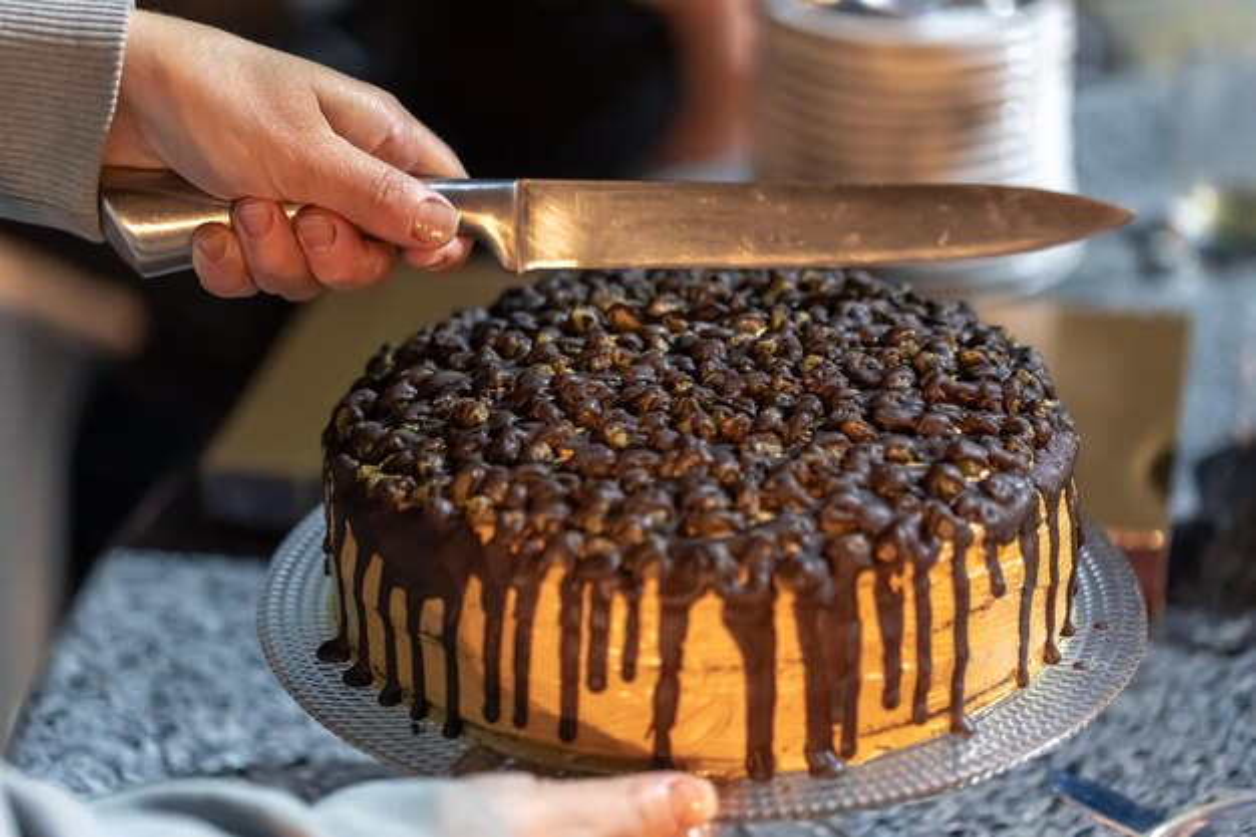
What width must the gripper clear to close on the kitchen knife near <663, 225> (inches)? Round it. I'd estimate 1 in.
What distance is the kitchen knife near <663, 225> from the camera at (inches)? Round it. The depth is 40 in.
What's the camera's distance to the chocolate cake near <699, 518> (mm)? Somewhere near 904 mm.
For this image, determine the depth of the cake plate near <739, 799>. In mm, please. Approximately 910 mm.
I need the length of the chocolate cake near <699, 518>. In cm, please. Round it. Somewhere around 24 cm.
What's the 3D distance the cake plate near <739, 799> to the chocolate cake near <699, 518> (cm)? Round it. 9 cm
